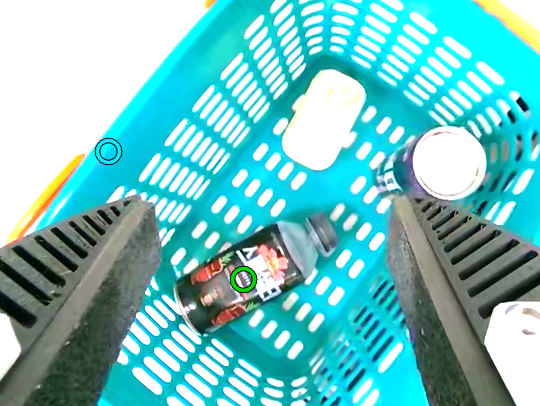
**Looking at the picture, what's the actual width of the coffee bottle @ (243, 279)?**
2.5 inches.

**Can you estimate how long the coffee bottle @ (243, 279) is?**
6.3 inches.

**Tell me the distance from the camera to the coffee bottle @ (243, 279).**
14.5 inches.

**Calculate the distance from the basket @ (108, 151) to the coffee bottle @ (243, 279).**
7.1 inches.

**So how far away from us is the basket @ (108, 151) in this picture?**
9.7 inches.

